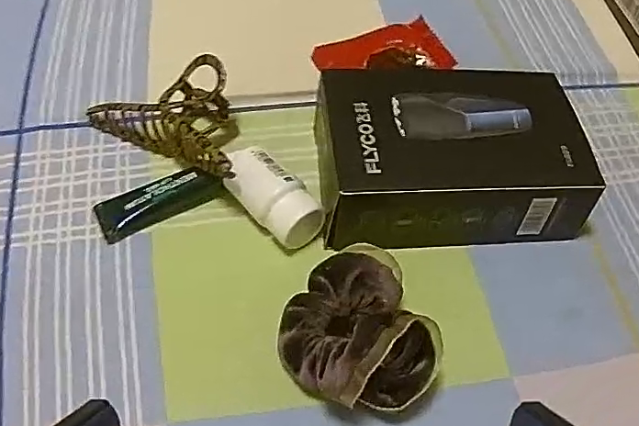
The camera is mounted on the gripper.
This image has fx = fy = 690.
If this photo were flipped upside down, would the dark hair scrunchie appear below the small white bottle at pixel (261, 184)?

no

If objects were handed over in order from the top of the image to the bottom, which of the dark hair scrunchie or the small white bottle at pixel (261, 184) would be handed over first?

the small white bottle

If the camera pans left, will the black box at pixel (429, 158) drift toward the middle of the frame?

no

